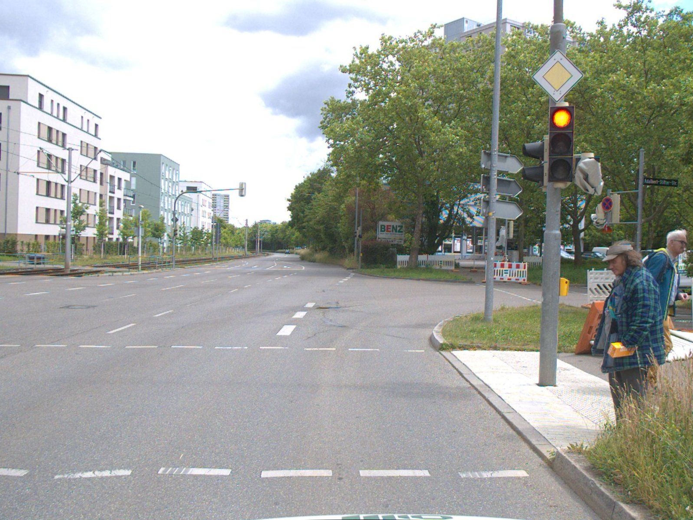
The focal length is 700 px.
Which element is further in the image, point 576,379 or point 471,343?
point 471,343

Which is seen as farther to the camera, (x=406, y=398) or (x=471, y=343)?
(x=471, y=343)

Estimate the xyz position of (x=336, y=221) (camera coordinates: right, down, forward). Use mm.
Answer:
(-927, -3390, 64867)

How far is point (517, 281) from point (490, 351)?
90.3ft

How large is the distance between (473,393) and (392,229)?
157ft

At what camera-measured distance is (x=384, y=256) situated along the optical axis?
177ft

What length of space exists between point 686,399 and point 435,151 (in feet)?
126

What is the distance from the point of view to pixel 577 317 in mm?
15912

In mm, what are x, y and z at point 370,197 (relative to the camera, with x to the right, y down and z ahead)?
(2056, -4980, 58229)

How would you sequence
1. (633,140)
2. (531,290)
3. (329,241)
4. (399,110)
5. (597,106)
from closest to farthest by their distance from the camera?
(531,290), (633,140), (597,106), (399,110), (329,241)

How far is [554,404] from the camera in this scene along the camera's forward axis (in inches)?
276

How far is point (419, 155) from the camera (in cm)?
5048

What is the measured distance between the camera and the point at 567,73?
7.84m

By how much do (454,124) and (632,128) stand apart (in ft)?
32.5

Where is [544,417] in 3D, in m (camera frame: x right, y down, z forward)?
(1.83, 1.38, 6.43)

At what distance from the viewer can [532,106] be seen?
3660 cm

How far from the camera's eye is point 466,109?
43.0 m

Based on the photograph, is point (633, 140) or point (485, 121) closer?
point (633, 140)

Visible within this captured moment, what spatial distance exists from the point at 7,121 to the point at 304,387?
72465 millimetres

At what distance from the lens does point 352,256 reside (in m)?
60.8

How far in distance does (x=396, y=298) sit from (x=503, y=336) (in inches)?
424

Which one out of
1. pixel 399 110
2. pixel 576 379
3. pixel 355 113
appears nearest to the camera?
pixel 576 379

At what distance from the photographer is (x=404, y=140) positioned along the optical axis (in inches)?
1652
